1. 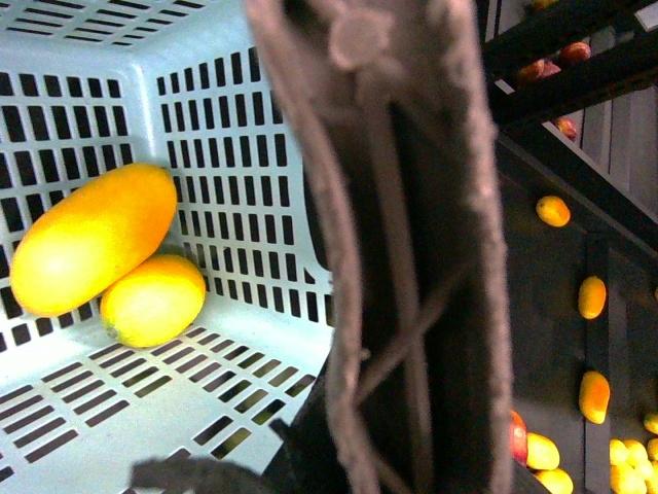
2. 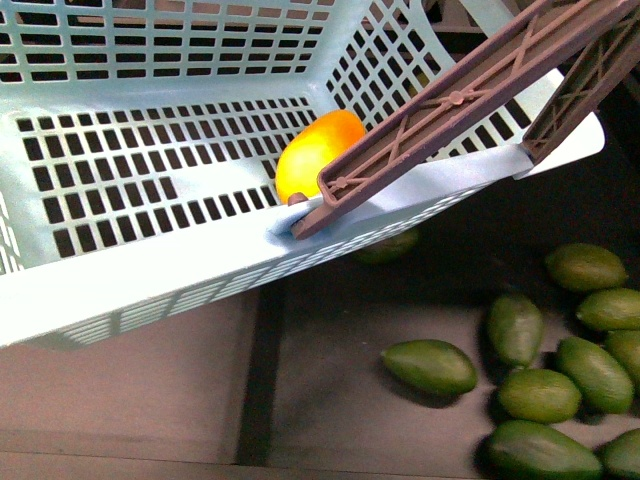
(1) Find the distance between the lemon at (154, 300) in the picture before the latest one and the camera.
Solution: 27.6 cm.
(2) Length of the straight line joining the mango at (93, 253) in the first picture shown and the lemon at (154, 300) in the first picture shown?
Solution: 5.4 cm.
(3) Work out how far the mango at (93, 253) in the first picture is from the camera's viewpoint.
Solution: 23.6 cm.
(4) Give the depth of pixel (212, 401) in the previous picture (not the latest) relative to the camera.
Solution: 24.8 cm.
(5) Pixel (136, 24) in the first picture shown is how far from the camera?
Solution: 23.8 cm.
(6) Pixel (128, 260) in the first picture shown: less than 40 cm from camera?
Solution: Yep.
